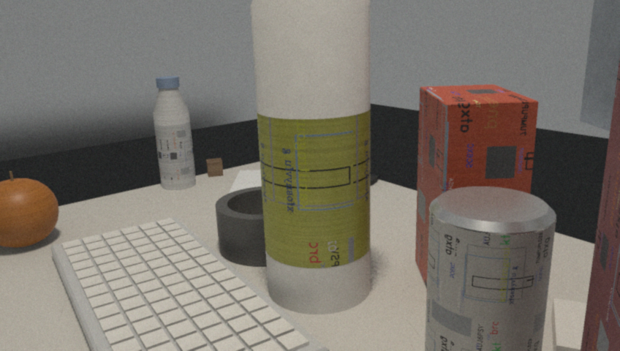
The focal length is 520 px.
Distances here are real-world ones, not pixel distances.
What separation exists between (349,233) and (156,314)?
15.6 centimetres

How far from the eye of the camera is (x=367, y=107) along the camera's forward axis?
0.39 m

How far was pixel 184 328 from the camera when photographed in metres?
0.37

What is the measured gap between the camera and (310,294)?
1.334 ft

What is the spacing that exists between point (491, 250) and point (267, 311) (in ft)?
0.60

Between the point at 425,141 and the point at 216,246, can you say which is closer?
the point at 425,141

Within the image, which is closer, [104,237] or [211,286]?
[211,286]

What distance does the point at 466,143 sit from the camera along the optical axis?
14.43 inches

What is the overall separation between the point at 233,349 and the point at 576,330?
0.23 metres

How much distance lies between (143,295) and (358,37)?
0.854 feet

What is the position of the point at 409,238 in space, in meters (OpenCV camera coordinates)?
(0.103, 0.066, 0.544)

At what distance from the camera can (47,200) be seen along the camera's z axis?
54.7 centimetres

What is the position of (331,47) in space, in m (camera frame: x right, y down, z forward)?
(0.015, -0.087, 0.354)

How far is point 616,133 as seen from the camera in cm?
22.1

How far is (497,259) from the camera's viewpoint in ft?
0.86

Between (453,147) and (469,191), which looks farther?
(453,147)

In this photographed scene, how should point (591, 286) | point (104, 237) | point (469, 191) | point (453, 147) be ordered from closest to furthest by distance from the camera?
point (591, 286)
point (469, 191)
point (453, 147)
point (104, 237)

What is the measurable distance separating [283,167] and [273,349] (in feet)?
0.41

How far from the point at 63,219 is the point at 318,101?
16.53 inches

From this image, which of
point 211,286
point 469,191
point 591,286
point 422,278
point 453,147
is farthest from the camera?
point 422,278

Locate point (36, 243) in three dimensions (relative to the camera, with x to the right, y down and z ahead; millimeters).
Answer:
(-294, 73, 564)

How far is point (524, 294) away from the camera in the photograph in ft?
0.89

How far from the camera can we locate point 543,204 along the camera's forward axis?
28.4 centimetres
